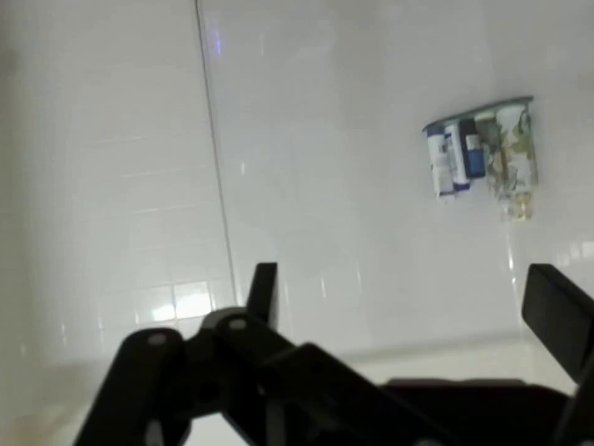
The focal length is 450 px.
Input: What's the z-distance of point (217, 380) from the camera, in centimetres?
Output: 11.5 centimetres.
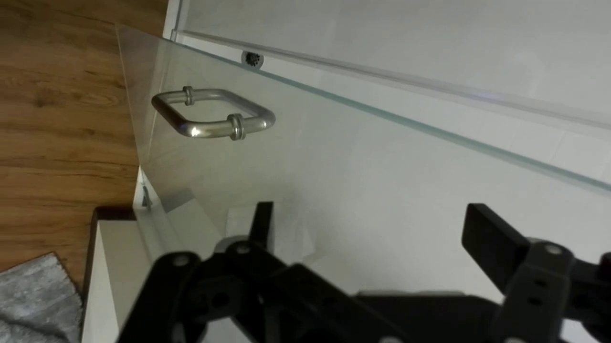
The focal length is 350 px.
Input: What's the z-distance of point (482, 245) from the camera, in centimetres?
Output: 14.4 centimetres.
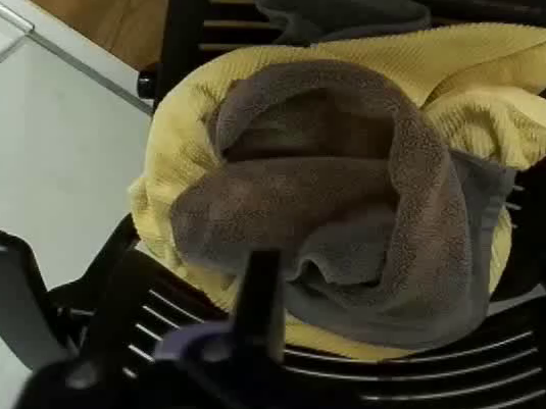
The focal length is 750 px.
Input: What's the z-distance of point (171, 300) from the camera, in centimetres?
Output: 79.8 centimetres.
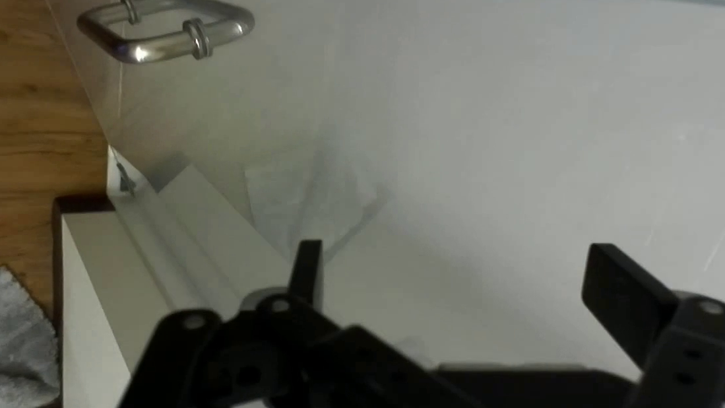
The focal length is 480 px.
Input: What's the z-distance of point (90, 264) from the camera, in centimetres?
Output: 121.0 centimetres.
